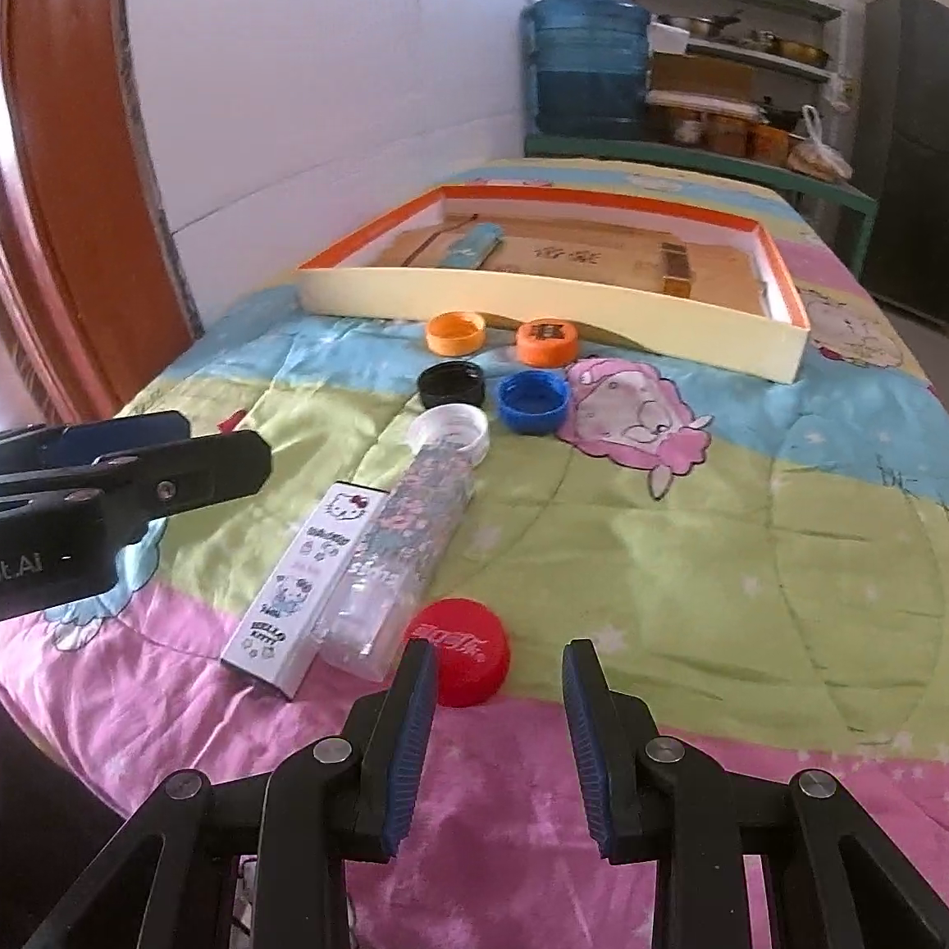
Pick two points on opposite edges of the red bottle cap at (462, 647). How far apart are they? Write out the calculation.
Physical size ≈ 3.1 cm
Endpoints: (439, 600), (487, 698)
Apparent size = √((487 − 439)² + (698 − 600)²) = 109 px
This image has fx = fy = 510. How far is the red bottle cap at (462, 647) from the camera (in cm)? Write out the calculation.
Depth = focal length × physical size ÷ apparent size = 510 × 3.1 ÷ 109 = 14.5 cm
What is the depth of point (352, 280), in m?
0.27
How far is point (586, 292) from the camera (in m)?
0.23
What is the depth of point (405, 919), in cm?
9.3
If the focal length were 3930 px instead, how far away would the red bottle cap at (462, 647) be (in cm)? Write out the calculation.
Depth = focal length × physical size ÷ apparent size = 3930 × 3.1 ÷ 109 = 111.8 cm
